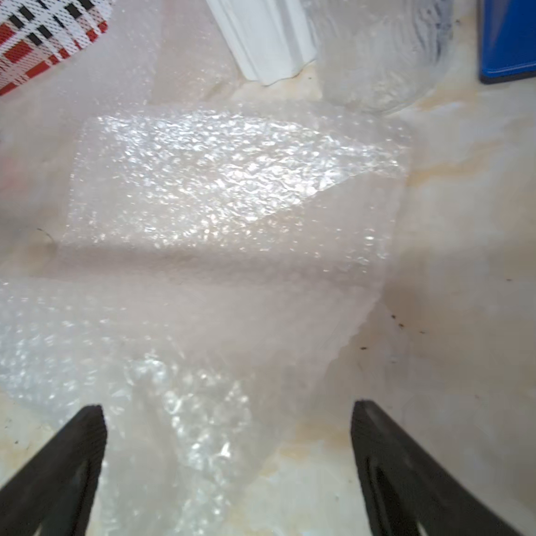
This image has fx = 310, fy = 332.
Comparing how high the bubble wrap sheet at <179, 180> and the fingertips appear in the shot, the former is higher.
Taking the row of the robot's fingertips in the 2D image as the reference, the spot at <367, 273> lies above it.
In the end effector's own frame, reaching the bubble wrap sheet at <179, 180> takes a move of 3.8 centimeters to the left, 2.2 centimeters up and 19.4 centimeters forward.
